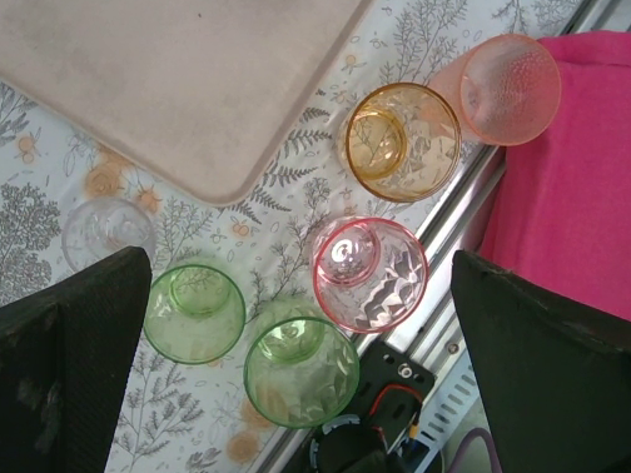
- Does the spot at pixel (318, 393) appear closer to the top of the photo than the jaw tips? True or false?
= False.
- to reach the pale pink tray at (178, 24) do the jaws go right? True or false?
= False.
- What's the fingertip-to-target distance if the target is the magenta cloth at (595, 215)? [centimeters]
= 36.0
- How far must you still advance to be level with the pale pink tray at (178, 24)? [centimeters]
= 28.0
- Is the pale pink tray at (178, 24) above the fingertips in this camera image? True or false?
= True.
